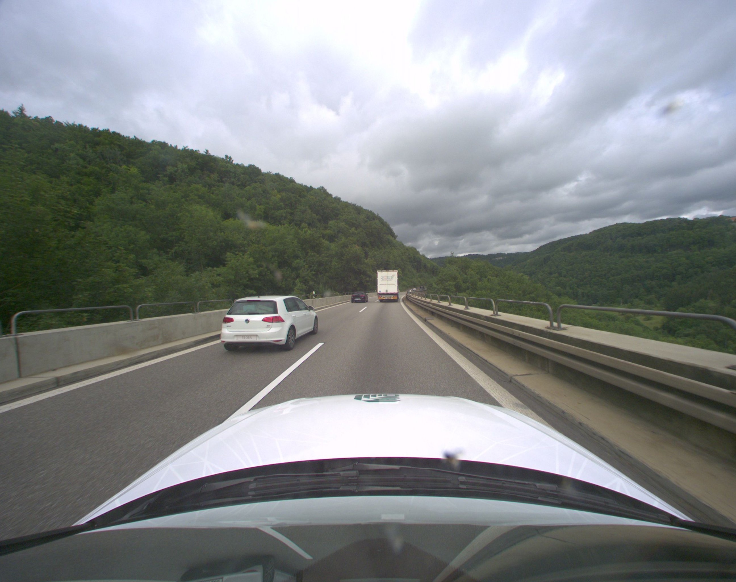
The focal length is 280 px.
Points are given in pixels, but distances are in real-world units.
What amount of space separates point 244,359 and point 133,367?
2.43 meters

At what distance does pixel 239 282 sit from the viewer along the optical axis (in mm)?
52610

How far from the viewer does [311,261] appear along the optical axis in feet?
204

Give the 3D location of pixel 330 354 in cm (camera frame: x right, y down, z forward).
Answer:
(-104, 156, 667)

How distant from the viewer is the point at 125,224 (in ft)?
156

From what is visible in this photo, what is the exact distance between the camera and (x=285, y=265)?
6222cm

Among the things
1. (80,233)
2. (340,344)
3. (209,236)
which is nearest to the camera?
(340,344)

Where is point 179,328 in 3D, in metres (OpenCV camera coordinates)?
(-5.91, 1.17, 8.40)

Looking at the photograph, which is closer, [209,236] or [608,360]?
[608,360]

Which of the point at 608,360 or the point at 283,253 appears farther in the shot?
the point at 283,253

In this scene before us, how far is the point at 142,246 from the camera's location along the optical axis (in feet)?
149

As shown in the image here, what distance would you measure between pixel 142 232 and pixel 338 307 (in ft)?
140

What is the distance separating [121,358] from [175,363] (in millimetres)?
1185

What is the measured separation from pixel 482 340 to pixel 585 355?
3983 millimetres

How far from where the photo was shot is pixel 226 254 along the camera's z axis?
52.6 m

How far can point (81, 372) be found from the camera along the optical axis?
503 cm

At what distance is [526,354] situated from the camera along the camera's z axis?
5.07 m

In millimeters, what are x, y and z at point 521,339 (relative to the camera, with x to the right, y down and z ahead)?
(2707, 892, 5015)

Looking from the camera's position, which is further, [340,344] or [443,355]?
[340,344]

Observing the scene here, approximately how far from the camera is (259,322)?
5782 millimetres

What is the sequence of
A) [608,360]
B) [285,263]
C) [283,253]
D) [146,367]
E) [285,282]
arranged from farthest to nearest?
[285,263] → [283,253] → [285,282] → [146,367] → [608,360]

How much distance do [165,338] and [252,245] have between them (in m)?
55.5

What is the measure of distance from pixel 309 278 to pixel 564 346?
56.6 metres
